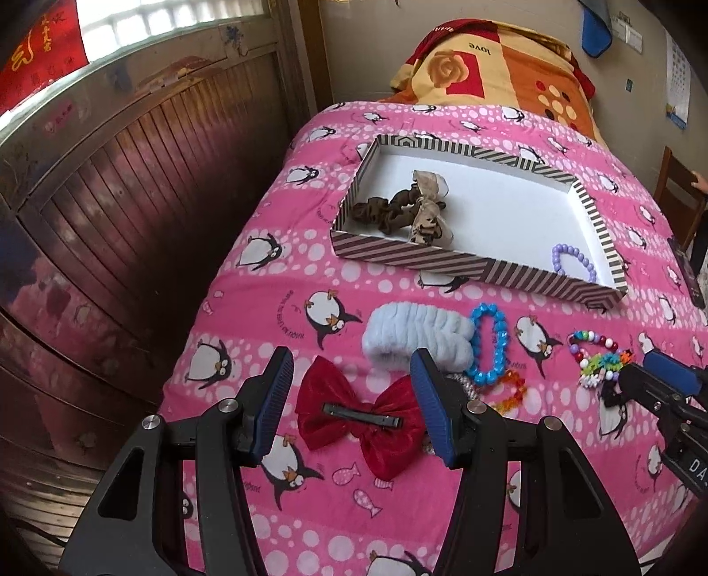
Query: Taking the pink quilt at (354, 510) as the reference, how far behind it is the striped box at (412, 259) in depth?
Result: Roughly 0.100 m farther from the camera.
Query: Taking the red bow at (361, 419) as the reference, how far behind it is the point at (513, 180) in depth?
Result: Roughly 0.166 m farther from the camera.
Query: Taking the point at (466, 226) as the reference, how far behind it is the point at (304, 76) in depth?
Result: Roughly 0.300 m farther from the camera.
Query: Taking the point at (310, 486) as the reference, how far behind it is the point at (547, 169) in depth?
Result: Roughly 0.148 m farther from the camera.
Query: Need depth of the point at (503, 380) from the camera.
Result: 0.186 m, roughly.
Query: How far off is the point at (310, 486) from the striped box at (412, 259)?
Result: Looks like 0.207 m.
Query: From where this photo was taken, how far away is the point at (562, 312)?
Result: About 0.213 m.
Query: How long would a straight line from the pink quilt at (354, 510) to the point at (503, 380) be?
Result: That's roughly 0.150 m.
